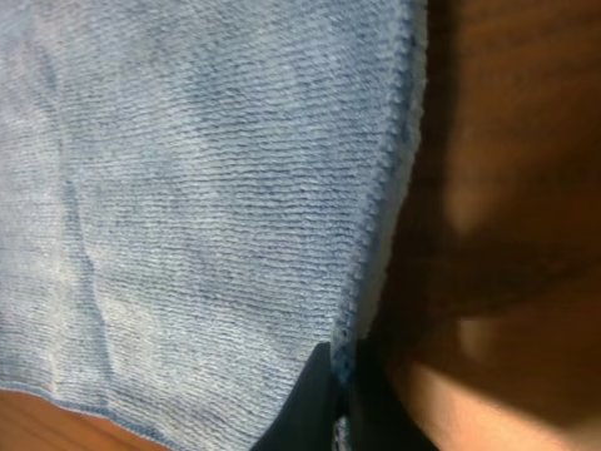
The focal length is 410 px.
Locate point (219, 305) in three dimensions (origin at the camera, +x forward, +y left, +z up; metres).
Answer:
(0.126, 0.024, -0.024)

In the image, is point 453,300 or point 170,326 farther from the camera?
point 170,326

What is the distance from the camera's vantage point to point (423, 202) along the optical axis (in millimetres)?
87

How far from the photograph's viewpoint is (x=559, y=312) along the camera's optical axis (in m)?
0.075

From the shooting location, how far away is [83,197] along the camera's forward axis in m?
0.162

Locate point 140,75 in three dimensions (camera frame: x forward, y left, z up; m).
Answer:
(0.130, 0.049, 0.046)

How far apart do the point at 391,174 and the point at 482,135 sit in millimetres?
20

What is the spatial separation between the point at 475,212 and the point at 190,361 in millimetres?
105

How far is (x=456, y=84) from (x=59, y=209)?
0.163 metres

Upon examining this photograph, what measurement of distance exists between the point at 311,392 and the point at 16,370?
214 millimetres

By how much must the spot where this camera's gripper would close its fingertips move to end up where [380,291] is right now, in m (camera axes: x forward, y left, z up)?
(0.002, -0.011, 0.019)

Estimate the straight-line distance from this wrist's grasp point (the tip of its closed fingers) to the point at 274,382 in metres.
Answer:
0.030

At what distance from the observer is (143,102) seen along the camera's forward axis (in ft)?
0.430

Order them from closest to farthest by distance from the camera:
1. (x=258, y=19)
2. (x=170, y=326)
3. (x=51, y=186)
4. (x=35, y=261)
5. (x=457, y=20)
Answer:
(x=457, y=20) → (x=258, y=19) → (x=170, y=326) → (x=51, y=186) → (x=35, y=261)

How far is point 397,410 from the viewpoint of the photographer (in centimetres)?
6.2

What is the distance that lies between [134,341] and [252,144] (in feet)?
0.316

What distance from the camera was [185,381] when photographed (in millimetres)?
144

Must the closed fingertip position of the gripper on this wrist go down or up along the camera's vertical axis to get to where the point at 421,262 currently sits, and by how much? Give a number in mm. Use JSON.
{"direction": "up", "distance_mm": 26}

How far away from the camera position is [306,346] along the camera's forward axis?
0.109 metres

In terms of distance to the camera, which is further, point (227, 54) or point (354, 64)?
point (227, 54)

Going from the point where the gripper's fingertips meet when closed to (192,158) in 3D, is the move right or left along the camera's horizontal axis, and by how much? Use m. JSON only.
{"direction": "left", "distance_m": 0.040}

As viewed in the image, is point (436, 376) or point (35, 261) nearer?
point (436, 376)

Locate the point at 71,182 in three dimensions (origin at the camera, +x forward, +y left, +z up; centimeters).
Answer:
(16.4, 8.8, 1.7)

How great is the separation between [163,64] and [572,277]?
0.120 meters

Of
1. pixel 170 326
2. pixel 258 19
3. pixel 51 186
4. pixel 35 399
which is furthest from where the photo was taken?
pixel 35 399

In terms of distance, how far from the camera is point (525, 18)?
0.069 m

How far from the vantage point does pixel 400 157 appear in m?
0.086
